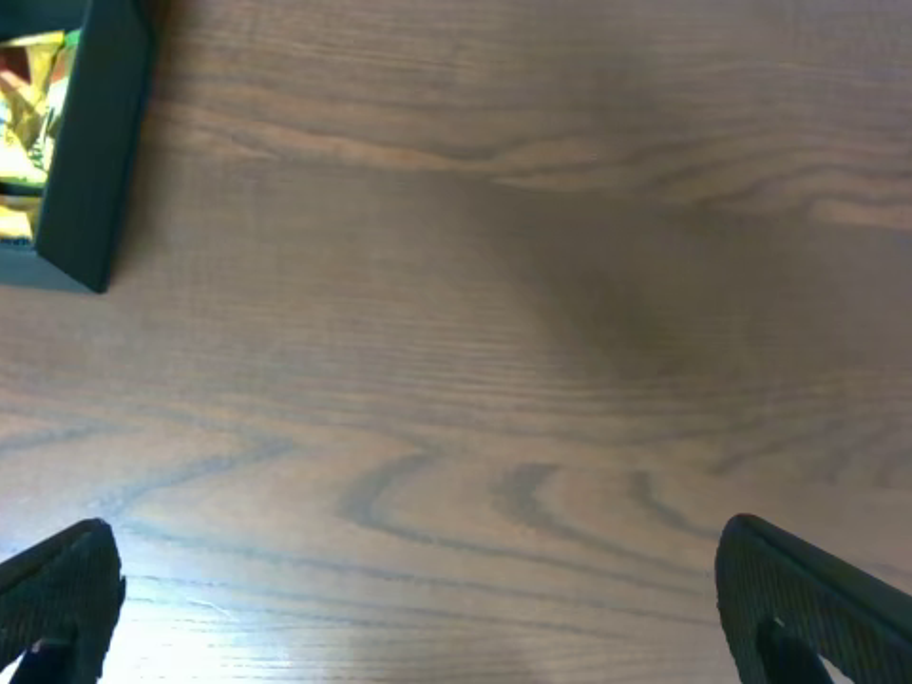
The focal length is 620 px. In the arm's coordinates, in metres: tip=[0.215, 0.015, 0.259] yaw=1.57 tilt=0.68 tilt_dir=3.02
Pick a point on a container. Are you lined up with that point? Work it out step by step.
Container: pixel (65, 259)
Where the gripper would land if lowered vertically: (366, 513)
Error right in the image ≈ -0.160 m
Error up in the image ≈ 0.128 m
Image right, in the arm's axes = (cos(yaw), sin(yaw)) = (cos(1.57), sin(1.57)) = (0.001, 1.000)
Image up, in the arm's axes = (-sin(yaw), cos(yaw)) = (-1.000, 0.001)
Move = error right × image right + error up × image up = -0.160 × (0.001, 1.000) + 0.128 × (-1.000, 0.001) = (-0.128, -0.160) m
Target = tip + move = (0.215, 0.015) + (-0.128, -0.160) = (0.087, -0.145) m
Length of the move = √((-0.128)² + (-0.160)²) = 0.205 m
Lined up (within 0.02 m)? 0.205 ≥ 0.02, so no
